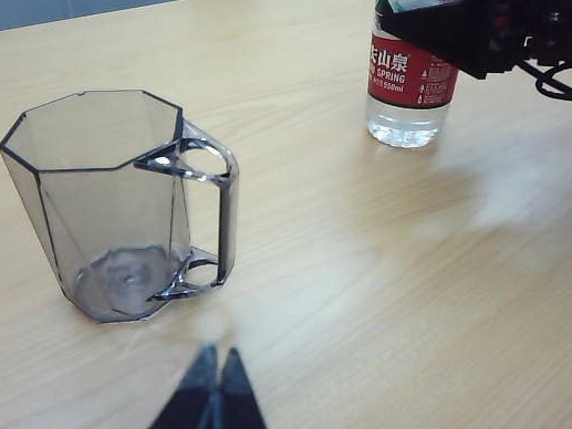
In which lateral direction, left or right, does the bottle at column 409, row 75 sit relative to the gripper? right
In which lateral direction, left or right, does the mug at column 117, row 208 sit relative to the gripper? left
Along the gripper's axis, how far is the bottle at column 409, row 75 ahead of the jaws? 29.5 cm
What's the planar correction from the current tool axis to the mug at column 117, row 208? 5.9 cm left, 4.6 cm down
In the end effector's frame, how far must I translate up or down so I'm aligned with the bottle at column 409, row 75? 4.3 cm down
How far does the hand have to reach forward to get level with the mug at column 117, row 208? 12.0 cm
